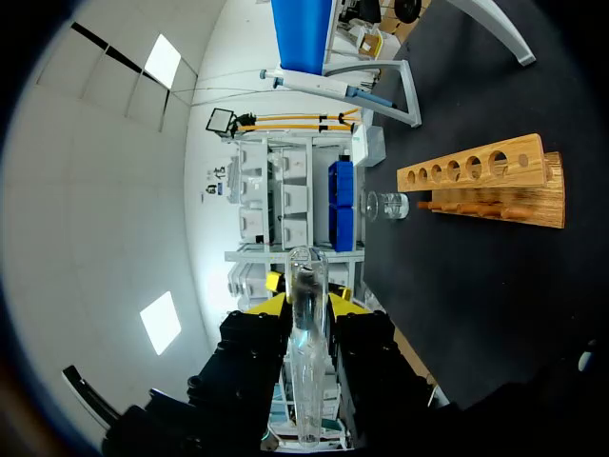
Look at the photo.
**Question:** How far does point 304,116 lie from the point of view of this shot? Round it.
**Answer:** Depth: 1.9 meters.

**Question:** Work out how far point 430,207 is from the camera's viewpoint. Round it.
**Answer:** Looks like 0.2 meters.

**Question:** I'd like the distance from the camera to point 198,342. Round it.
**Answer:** The camera is 2.3 meters from point 198,342.

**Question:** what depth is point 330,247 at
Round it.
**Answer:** I'd estimate 2.3 meters.

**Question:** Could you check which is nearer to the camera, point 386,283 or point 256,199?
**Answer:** Going with point 386,283.

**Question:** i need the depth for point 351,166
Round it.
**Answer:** I'd estimate 1.8 meters.

